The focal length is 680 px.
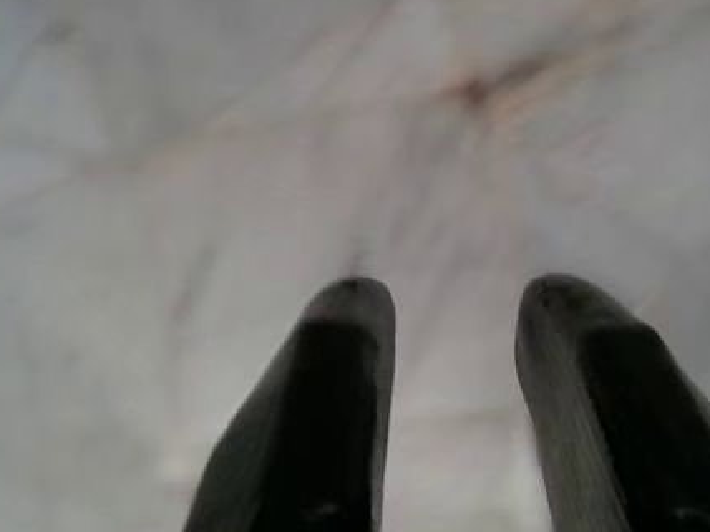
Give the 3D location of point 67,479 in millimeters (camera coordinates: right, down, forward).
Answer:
(-339, 253, 833)

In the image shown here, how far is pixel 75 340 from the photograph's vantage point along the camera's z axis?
0.836 m

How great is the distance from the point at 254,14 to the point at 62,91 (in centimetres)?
25.5

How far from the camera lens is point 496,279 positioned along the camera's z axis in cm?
67.6

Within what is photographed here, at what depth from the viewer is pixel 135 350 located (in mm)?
819

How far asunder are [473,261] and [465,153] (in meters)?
0.115

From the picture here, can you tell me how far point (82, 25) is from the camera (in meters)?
0.841

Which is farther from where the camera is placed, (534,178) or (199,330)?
(199,330)

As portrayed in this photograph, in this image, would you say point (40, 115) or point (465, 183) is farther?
point (40, 115)

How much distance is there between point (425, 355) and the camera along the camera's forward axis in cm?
69.6

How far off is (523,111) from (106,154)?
49.2 centimetres

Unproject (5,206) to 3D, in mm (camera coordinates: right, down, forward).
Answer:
(-424, -73, 858)

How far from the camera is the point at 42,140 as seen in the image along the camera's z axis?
0.849 meters

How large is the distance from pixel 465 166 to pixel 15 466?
64.1cm

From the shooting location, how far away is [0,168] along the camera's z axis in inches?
33.86

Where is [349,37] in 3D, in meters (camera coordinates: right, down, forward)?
(-0.006, -0.263, 0.775)

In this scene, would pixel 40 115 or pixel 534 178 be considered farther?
pixel 40 115

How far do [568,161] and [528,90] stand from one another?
90 mm

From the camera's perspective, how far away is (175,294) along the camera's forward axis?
0.810 m

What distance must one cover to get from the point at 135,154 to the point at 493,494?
0.560 m

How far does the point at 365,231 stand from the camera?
736mm
